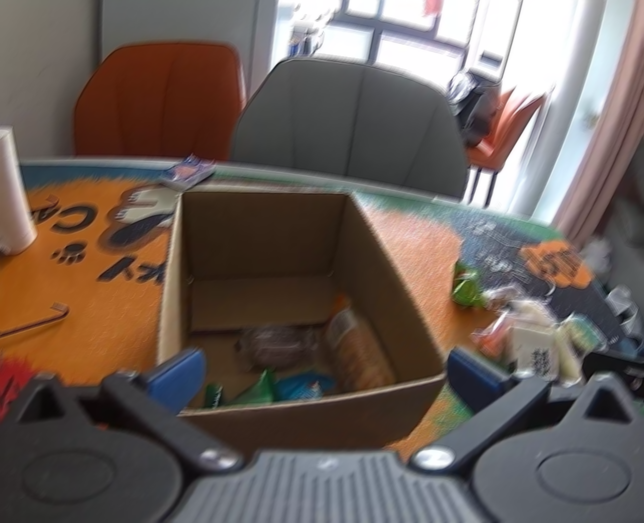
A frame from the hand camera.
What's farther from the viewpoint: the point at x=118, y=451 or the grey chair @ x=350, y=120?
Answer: The grey chair @ x=350, y=120.
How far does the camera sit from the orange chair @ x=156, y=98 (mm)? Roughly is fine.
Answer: 807 mm.
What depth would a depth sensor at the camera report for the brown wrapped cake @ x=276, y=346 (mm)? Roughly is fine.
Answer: 278 mm.
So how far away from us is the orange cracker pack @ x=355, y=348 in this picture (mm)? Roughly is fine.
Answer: 263 mm.
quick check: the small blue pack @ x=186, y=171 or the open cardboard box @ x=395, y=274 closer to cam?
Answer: The open cardboard box.
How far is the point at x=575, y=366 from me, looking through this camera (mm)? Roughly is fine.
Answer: 297 mm.
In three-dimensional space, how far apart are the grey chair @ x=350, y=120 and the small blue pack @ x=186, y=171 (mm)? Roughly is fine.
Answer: 379 mm.
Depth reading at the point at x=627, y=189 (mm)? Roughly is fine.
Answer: 1532 mm.
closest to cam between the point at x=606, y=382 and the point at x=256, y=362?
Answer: The point at x=606, y=382.
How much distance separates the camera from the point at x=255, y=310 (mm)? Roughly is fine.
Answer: 333 mm.
